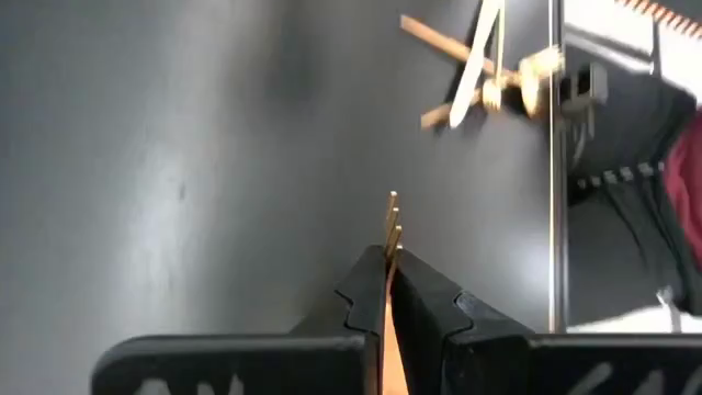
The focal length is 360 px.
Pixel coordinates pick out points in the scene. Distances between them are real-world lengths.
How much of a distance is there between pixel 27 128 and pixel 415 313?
1.124ft

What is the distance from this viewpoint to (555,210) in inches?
16.63

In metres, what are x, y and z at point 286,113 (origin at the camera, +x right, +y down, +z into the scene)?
(-0.065, -0.084, 0.340)

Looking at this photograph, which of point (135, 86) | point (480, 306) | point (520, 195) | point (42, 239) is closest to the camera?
point (480, 306)

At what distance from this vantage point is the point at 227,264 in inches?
11.93

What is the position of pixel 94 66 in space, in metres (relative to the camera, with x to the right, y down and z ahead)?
(-0.218, -0.113, 0.296)

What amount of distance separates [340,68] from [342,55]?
15 mm

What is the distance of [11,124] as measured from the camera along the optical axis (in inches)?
10.70

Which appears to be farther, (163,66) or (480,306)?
(163,66)

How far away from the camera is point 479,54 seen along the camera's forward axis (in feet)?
1.39

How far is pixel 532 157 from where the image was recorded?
42.8 centimetres

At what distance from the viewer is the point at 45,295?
26.1 cm

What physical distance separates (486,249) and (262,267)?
0.24 m

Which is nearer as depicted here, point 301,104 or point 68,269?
point 68,269

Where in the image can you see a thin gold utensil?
(392, 224)

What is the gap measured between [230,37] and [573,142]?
411 mm

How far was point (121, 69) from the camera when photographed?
302mm

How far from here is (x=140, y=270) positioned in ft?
0.93
